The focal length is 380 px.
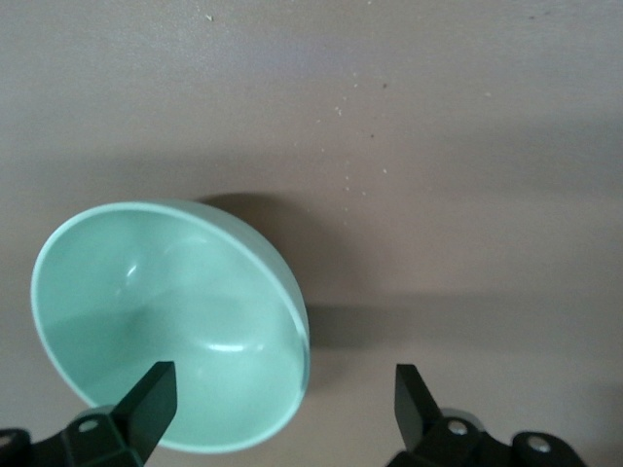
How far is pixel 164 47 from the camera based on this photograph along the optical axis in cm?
17.7

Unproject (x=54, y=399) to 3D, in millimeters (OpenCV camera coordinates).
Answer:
(-201, 127, 288)

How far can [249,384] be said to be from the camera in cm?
20.9

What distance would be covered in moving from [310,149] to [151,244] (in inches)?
4.01

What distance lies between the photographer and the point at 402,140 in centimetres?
17.4

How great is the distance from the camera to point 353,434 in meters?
0.25

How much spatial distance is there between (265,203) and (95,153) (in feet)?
0.32

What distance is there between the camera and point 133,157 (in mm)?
201

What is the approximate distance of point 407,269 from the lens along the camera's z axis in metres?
0.20

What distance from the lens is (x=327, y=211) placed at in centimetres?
19.3

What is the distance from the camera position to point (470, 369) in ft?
0.70

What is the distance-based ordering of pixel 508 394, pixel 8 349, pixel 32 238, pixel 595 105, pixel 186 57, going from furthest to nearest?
pixel 8 349, pixel 32 238, pixel 508 394, pixel 186 57, pixel 595 105

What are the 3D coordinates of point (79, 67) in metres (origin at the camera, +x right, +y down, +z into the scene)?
(-0.118, -0.085, 0.188)

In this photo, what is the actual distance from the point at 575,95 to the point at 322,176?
113 mm

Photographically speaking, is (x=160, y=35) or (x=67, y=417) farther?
(x=67, y=417)

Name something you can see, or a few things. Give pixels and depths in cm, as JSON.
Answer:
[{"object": "green bowl", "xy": [165, 321], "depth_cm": 22.5}]

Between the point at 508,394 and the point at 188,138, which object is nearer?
the point at 188,138
